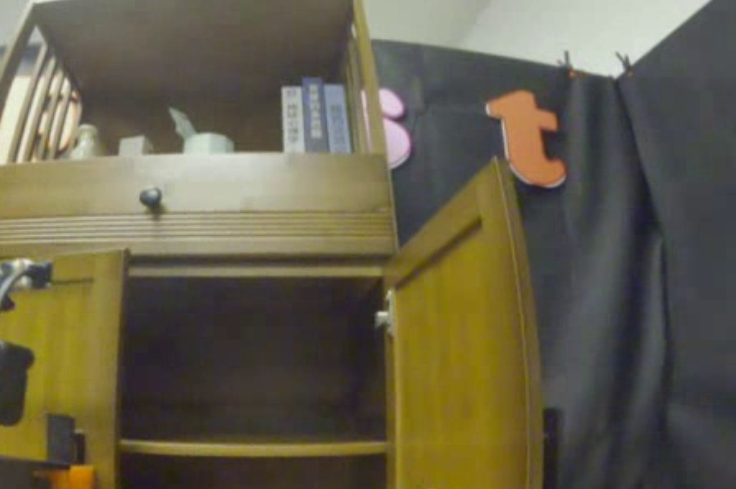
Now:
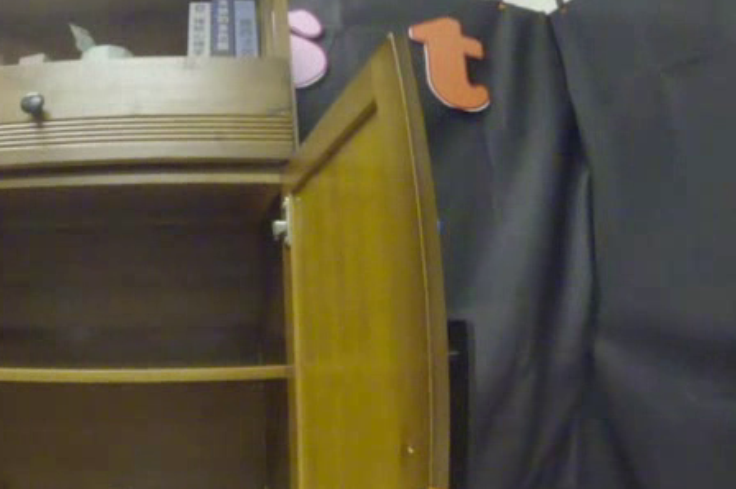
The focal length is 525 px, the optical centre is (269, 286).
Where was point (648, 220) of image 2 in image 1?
[716, 285]
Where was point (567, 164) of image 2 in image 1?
[640, 233]
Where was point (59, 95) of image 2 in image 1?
[173, 189]
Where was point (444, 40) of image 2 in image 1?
[520, 114]
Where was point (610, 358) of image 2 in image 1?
[682, 423]
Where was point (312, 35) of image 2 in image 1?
[396, 115]
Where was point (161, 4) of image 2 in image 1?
[252, 85]
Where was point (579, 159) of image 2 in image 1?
[651, 227]
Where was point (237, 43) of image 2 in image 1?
[329, 130]
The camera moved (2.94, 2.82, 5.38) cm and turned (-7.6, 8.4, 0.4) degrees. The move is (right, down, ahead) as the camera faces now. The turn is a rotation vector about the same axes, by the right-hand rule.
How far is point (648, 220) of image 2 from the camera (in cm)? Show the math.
Same point in image 1: (716, 285)
Lens distortion: too large to triangulate
Depth by eye: about 83.6 cm
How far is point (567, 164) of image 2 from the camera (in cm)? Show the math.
Same point in image 1: (640, 233)
Lens distortion: too large to triangulate
Depth by eye: about 100.3 cm
